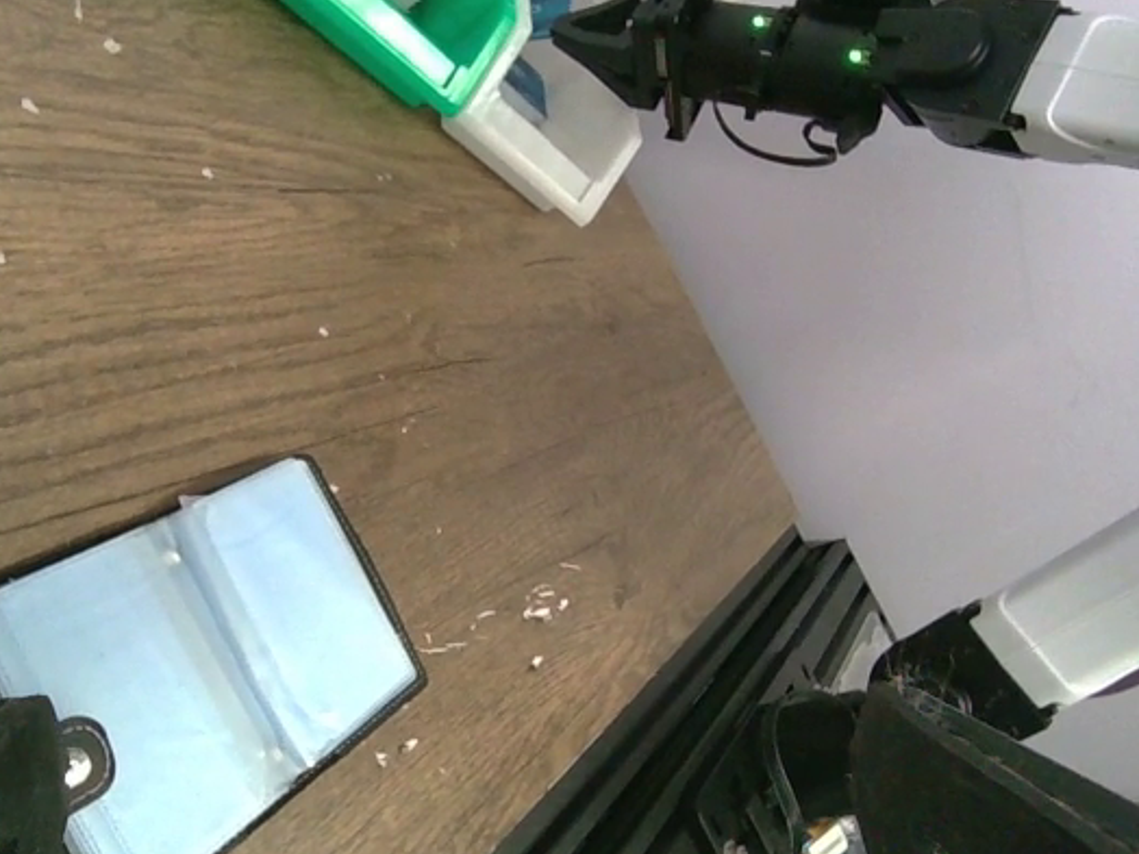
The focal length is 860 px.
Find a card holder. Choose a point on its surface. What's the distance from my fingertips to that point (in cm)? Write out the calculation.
Where the fingertips would meet: pixel (459, 743), depth ~ 9.5 cm
Card holder: pixel (224, 644), depth ~ 27.4 cm
Forward = object depth - fingertip depth = 27.4 - 9.5 = 17.9 cm
Right of the fingertips ~ -7.5 cm
Down from the fingertips ~ 3.3 cm
Distance = sqrt(forward**2 + right**2 + down**2) = sqrt(17.9**2 + (-7.5)**2 + 3.3**2) = 19.7 cm
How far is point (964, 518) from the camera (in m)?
0.687
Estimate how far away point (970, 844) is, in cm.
7.4
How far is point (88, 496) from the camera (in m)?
0.274
